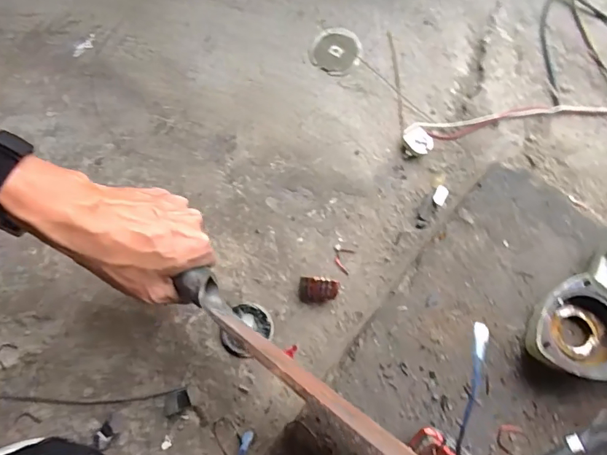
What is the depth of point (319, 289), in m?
0.450
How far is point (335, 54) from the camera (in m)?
0.515
